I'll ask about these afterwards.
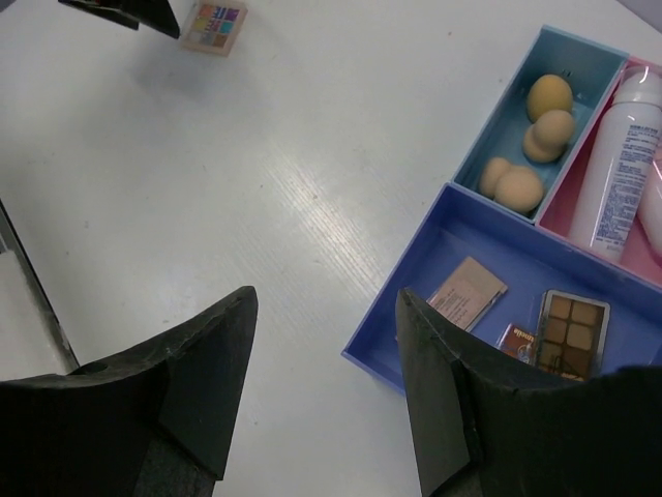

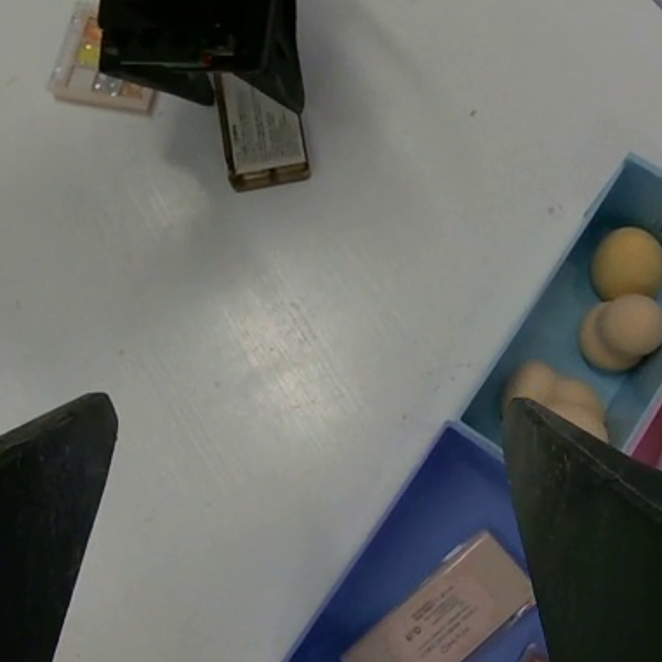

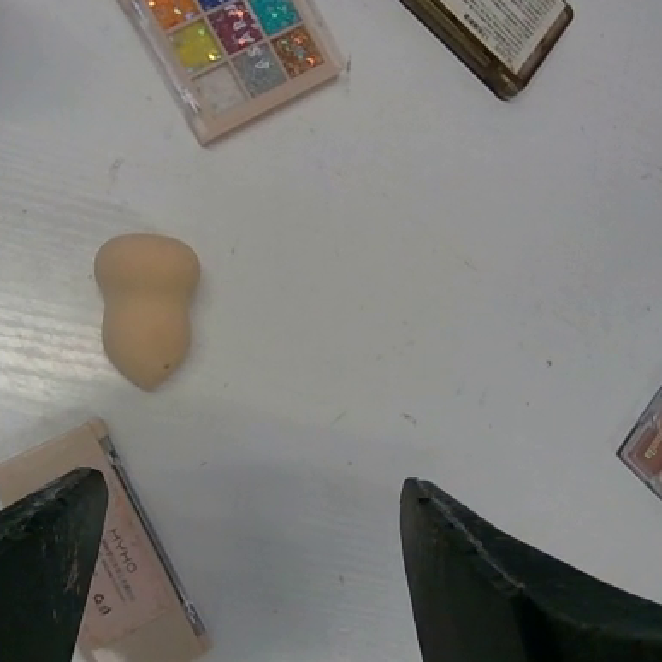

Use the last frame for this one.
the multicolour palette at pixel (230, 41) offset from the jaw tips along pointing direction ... 209 millimeters
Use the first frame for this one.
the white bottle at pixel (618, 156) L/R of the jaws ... right
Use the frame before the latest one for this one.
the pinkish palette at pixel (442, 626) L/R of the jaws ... right
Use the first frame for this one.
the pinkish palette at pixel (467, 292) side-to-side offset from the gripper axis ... right: 122 millimeters
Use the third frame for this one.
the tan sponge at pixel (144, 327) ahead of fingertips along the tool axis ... 96 millimeters
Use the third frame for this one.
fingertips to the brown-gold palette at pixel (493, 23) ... 263 millimeters
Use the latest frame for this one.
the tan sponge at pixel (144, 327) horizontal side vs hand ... left
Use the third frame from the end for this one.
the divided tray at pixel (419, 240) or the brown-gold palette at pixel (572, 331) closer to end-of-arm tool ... the divided tray
